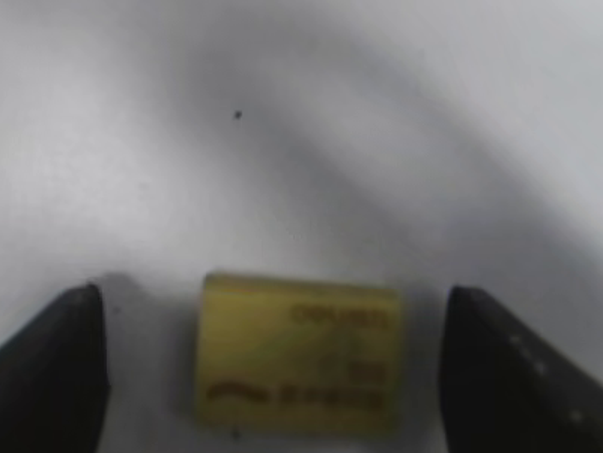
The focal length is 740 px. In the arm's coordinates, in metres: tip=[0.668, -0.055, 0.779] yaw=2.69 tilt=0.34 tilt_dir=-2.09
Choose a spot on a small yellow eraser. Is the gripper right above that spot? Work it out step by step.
Small yellow eraser: at (295, 352)
Going straight down, the gripper lands at: (271, 358)
Error right in the image ≈ 0.003 m
Error up in the image ≈ 0.003 m
Image right, in the arm's axes = (cos(yaw), sin(yaw)) = (cos(2.69), sin(2.69)) = (-0.900, 0.436)
Image up, in the arm's axes = (-sin(yaw), cos(yaw)) = (-0.436, -0.900)
Move = error right · image right + error up · image up = 0.003 · (-0.900, 0.436) + 0.003 · (-0.436, -0.900) = (-0.004, -0.001) m
Goal = tip + move = (0.668, -0.055) + (-0.004, -0.001) = (0.664, -0.056) m
Length of the move = √((-0.004)² + (-0.001)²) = 0.004 m
Lined up (within 0.02 m)? 0.004 < 0.02, so yes
